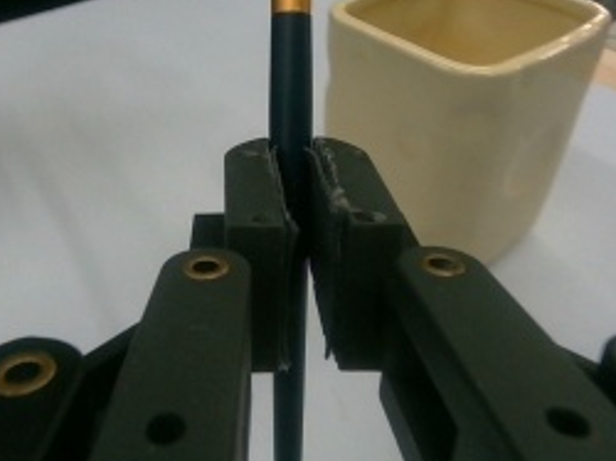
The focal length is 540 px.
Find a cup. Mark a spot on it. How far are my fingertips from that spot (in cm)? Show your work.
Where the fingertips would meet: at (295, 233), depth ≈ 11.2 cm
Cup: at (466, 48), depth ≈ 25.0 cm
Ahead = object depth - fingertip depth = 25.0 - 11.2 = 13.8 cm
Right of the fingertips ≈ 9.1 cm
Down from the fingertips ≈ -7.8 cm
Distance = √(ahead² + right² + down²) = √(13.8² + 9.1² + (-7.8)²) = 18.3 cm
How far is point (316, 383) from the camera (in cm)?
21.2
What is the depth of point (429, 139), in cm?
18.9
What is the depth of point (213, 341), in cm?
5.8
